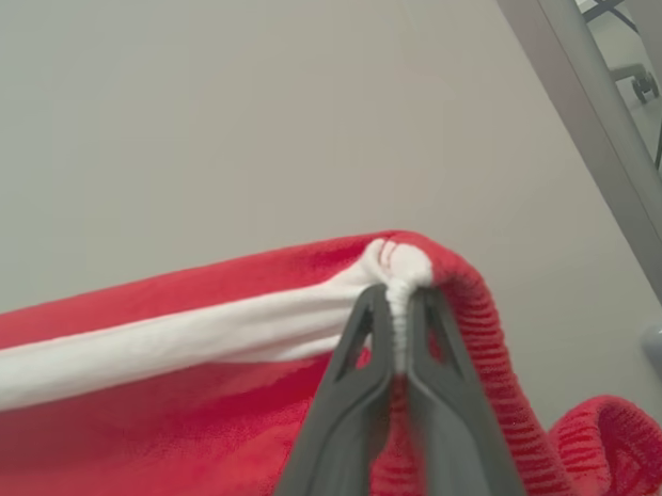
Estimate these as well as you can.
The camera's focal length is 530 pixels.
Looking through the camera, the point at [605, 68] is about 0.254 m away.
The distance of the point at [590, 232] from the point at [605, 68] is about 0.096 m.
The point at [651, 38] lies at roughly 0.238 m from the camera.
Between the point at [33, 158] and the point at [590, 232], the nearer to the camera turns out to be the point at [590, 232].
